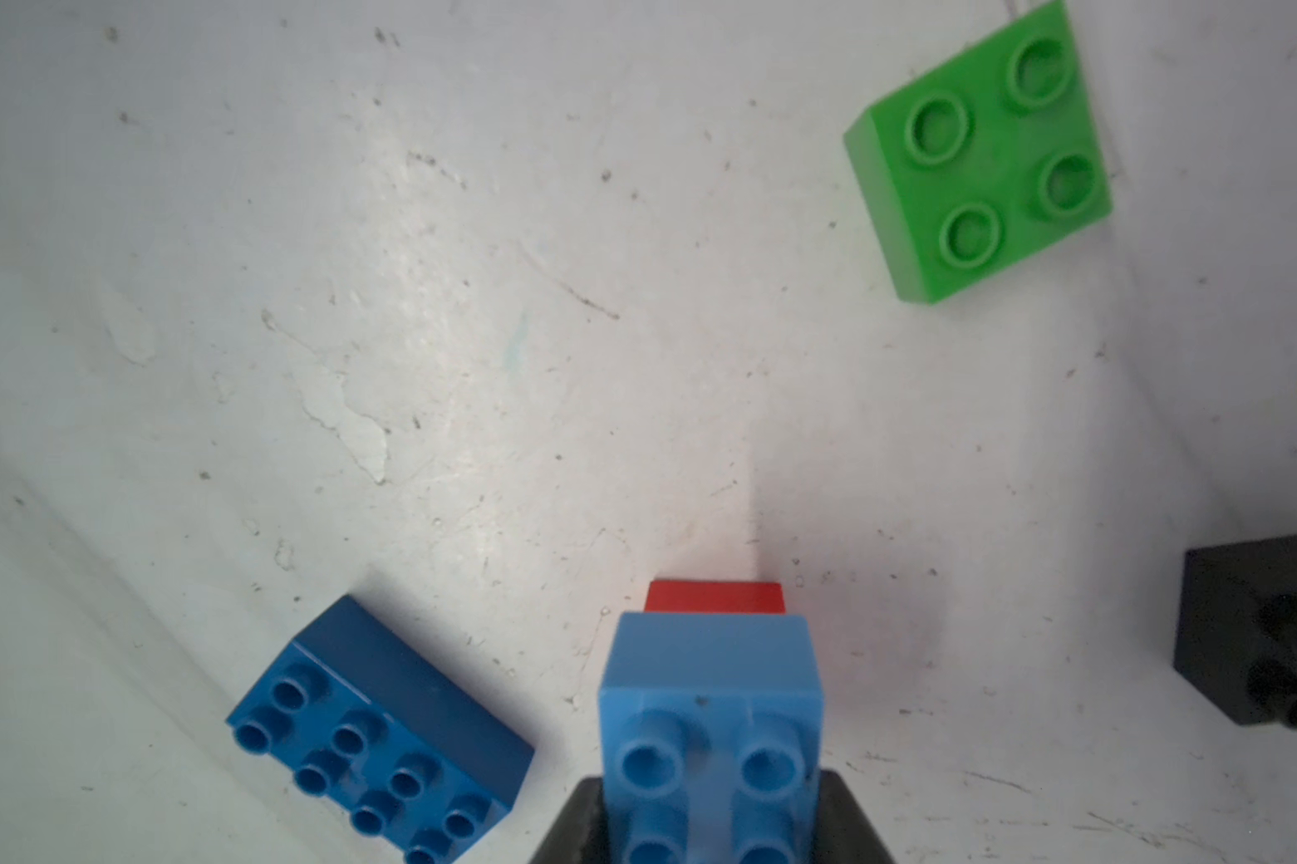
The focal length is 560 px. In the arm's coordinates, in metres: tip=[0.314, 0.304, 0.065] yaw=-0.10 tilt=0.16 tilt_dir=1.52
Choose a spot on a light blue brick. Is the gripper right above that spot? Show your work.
Light blue brick: pixel (709, 778)
Where the gripper would land: (706, 808)
Offset right in the image ≈ 0.001 m
Offset up in the image ≈ 0.019 m
Image right, in the arm's axes = (cos(yaw), sin(yaw)) = (cos(-0.10), sin(-0.10)) = (0.995, -0.100)
Image up, in the arm's axes = (-sin(yaw), cos(yaw)) = (0.100, 0.995)
Move = offset right × image right + offset up × image up = 0.001 × (0.995, -0.100) + 0.019 × (0.100, 0.995) = (0.003, 0.019) m
Target = tip + move = (0.314, 0.304) + (0.003, 0.019) = (0.317, 0.323) m
Distance to move = √(0.003² + 0.019²) = 0.019 m
Lined up (within 0.02 m)? 0.019 < 0.02, so yes
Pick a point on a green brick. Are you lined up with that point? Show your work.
Green brick: pixel (982, 163)
Where the gripper would land: (706, 808)
Offset right in the image ≈ 0.044 m
Offset up in the image ≈ 0.096 m
Image right, in the arm's axes = (cos(yaw), sin(yaw)) = (cos(-0.10), sin(-0.10)) = (0.995, -0.100)
Image up, in the arm's axes = (-sin(yaw), cos(yaw)) = (0.100, 0.995)
Move = offset right × image right + offset up × image up = 0.044 × (0.995, -0.100) + 0.096 × (0.100, 0.995) = (0.053, 0.091) m
Target = tip + move = (0.314, 0.304) + (0.053, 0.091) = (0.367, 0.395) m
Distance to move = √(0.053² + 0.091²) = 0.105 m
Lined up (within 0.02 m)? 0.105 ≥ 0.02, so no
